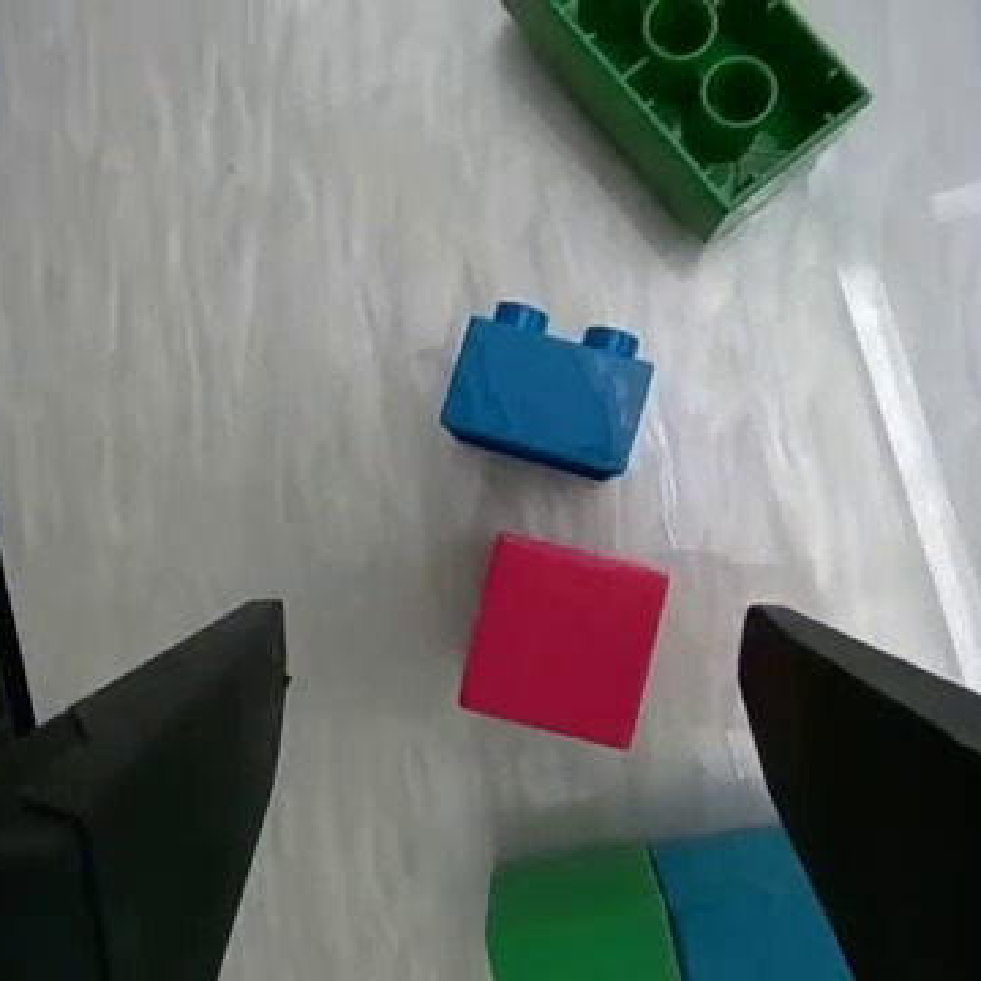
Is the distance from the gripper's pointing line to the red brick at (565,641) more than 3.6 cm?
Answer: No
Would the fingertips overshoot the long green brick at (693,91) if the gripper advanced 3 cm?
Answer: No
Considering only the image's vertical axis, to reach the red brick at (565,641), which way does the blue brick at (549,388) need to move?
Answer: down
